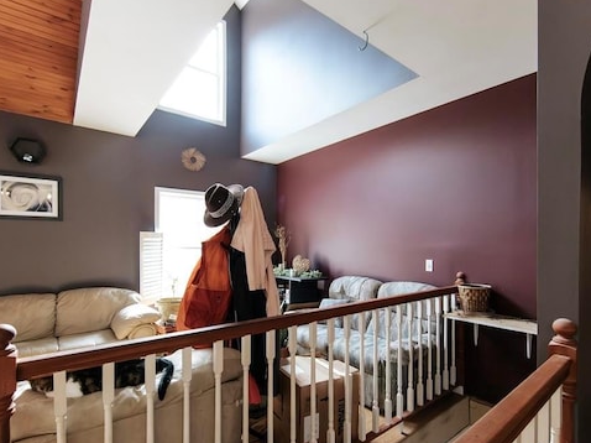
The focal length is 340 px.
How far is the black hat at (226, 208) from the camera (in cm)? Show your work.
Edge pixels: (218, 183), (218, 226)
True span ~ 24.0 cm
Span in the image = 226 - 183 = 43 px
Distance = focal length * true span / span in the image = 340 * 24.0 / 43 = 189.8 cm
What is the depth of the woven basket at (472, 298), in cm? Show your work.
Edge pixels: (457, 294), (490, 294)
True span ~ 25.9 cm
Span in the image = 490 - 457 = 33 px
Distance = focal length * true span / span in the image = 340 * 25.9 / 33 = 266.8 cm
